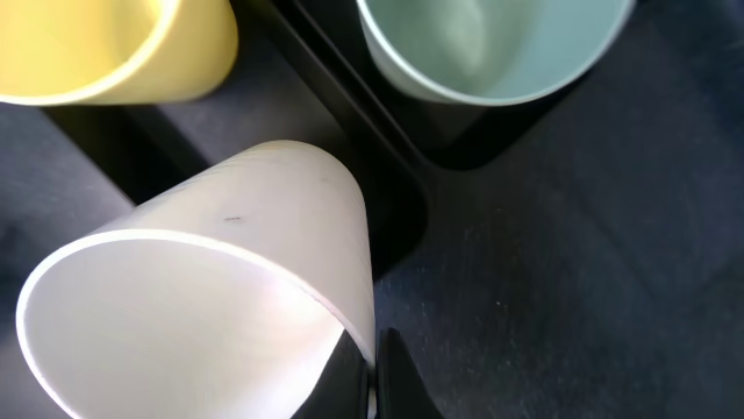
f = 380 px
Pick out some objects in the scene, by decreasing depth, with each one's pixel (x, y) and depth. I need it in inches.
1. black plastic tray: [451, 136]; 7.1 in
2. black plastic tray: [138, 148]; 6.6 in
3. yellow cup: [52, 51]; 4.8 in

